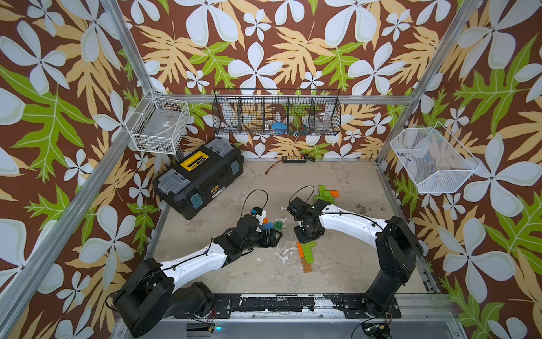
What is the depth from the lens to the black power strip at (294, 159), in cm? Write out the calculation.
Real size: about 14.8 cm
Edge pixels: (282, 159), (307, 159)
Apparent size = 307 - 282 = 25 px
Focal length: about 210 px
Distance = focal length * real size / apparent size = 210 * 14.8 / 25 = 124.3 cm
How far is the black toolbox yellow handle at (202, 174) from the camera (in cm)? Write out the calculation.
Real size: about 22.5 cm
Edge pixels: (186, 156), (218, 192)
Apparent size = sqrt((218 - 186)^2 + (192 - 156)^2) = 48 px
Distance = focal length * real size / apparent size = 210 * 22.5 / 48 = 98.4 cm
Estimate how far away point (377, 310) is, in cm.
66.3
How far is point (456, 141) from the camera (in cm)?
73.3
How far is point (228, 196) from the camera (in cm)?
107.1
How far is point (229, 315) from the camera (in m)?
0.740
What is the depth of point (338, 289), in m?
0.801
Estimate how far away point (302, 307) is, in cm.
76.6
